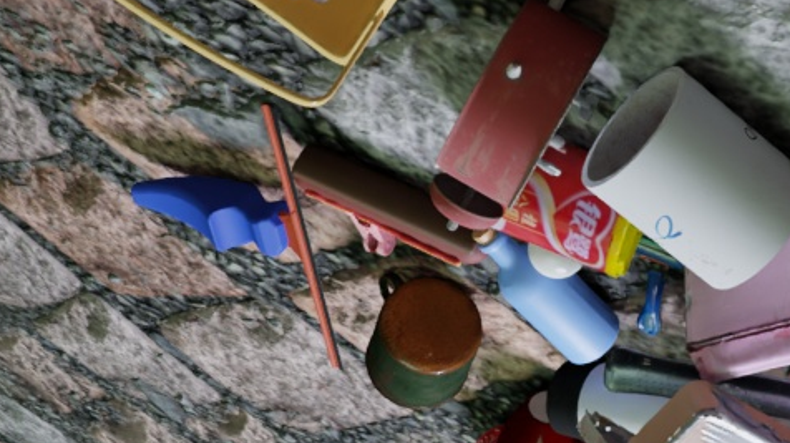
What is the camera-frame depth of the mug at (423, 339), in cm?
120.3
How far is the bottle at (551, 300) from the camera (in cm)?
107.3
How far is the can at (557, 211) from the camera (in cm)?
94.4
